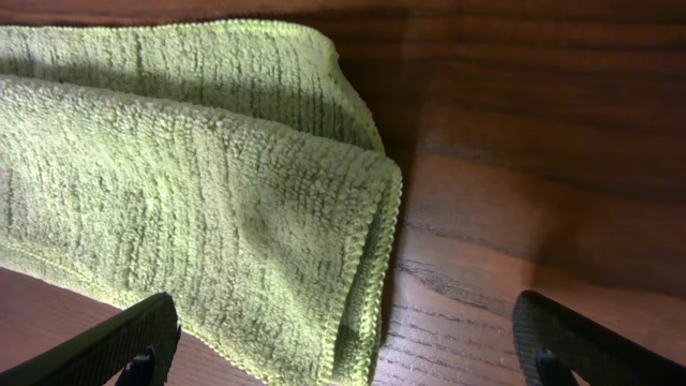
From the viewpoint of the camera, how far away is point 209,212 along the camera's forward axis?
0.395ft

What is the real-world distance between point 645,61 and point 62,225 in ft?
0.698

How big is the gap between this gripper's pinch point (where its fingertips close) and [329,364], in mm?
20

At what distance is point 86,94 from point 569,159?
0.526 feet

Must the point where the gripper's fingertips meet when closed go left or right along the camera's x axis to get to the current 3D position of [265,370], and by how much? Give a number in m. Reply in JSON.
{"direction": "left", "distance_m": 0.025}

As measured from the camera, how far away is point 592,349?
65 mm

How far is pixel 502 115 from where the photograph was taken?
9.6 cm

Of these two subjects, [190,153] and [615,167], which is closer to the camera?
[615,167]

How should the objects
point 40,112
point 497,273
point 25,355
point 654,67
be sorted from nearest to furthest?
point 654,67
point 497,273
point 40,112
point 25,355

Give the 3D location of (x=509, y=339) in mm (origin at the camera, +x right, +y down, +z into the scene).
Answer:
(54, 47, 110)

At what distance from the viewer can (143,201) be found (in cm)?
13.3

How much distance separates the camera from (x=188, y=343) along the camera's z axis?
0.163m

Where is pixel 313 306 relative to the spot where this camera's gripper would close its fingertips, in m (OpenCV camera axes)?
(-0.008, -0.001, 0.008)

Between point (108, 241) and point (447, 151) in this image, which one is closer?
point (447, 151)

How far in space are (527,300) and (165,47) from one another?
14.3 centimetres

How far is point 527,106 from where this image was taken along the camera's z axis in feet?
0.305

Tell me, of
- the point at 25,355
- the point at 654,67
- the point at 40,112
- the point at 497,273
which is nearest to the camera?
the point at 654,67

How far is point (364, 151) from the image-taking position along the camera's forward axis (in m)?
0.095

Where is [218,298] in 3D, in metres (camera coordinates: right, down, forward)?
(-0.044, 0.039, 0.126)

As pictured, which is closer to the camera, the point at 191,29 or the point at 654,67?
the point at 654,67

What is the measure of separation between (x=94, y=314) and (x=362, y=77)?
0.185 meters

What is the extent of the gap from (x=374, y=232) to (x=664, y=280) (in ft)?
0.255

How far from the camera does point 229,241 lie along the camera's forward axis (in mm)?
119

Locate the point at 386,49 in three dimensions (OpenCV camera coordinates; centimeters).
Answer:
(1.4, -4.2, 10.2)

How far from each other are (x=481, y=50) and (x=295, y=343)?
10.5 centimetres

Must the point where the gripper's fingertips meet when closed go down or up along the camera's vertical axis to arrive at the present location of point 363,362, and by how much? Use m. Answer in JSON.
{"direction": "down", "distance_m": 0.019}

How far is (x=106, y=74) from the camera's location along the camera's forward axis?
139 millimetres
